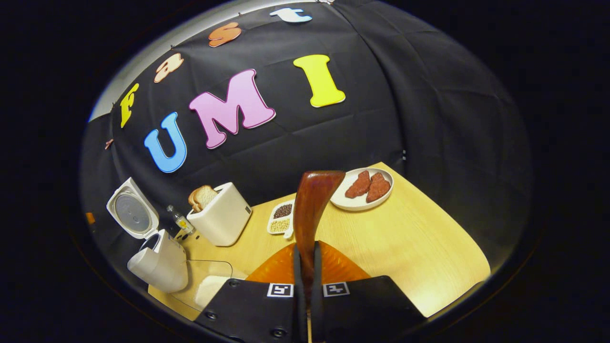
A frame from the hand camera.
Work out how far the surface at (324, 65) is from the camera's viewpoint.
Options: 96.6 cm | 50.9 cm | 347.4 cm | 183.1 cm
50.9 cm
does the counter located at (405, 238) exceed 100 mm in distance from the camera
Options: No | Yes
Yes
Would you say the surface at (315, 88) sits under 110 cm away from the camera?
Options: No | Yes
Yes
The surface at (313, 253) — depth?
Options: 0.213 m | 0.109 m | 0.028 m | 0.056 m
0.109 m
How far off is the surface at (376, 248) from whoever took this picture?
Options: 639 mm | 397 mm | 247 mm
247 mm
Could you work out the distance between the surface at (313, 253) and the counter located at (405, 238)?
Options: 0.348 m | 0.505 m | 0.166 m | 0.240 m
0.240 m
